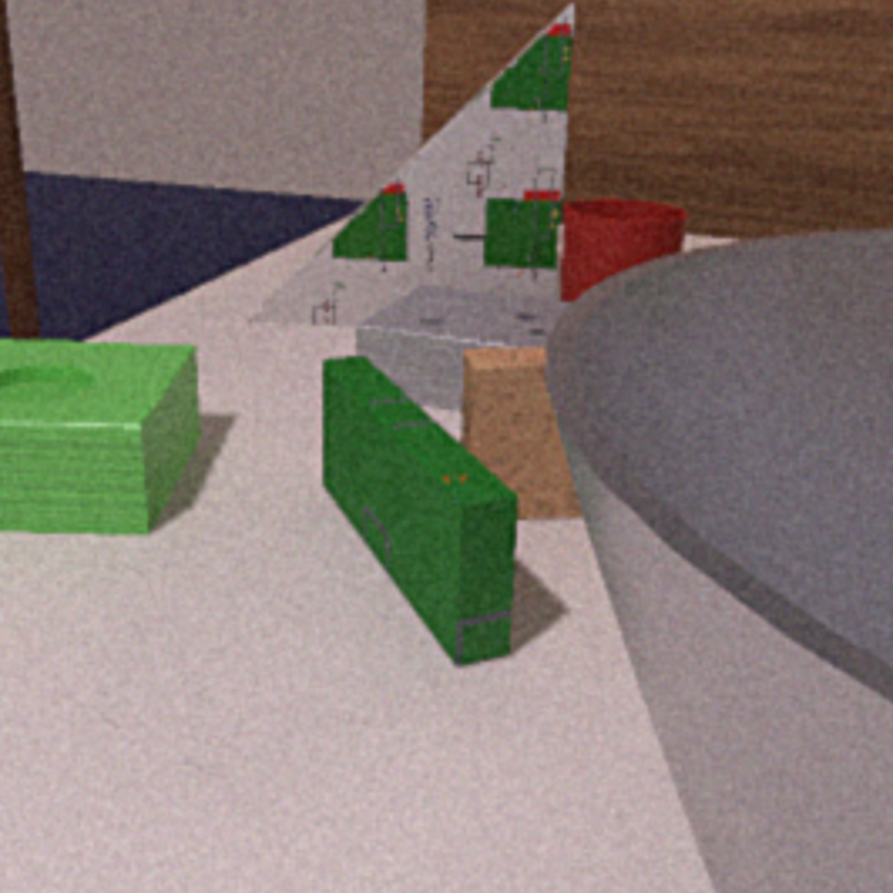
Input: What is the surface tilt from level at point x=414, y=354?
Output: 89°.
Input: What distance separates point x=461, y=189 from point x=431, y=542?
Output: 0.22 m.
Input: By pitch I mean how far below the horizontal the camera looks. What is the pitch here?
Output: 23°.
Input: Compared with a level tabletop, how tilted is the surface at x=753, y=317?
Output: 72°.
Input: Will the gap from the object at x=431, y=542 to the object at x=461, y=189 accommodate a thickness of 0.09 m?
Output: Yes.
